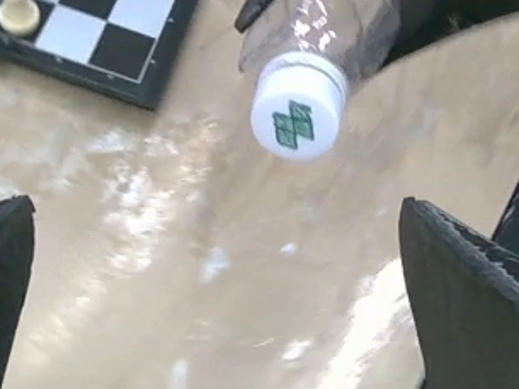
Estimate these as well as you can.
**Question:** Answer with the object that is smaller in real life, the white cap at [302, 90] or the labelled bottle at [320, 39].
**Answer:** the white cap

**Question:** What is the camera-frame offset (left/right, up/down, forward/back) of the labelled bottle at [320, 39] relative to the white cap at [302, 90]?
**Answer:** right: 0.008 metres; up: 0.018 metres; forward: 0.024 metres

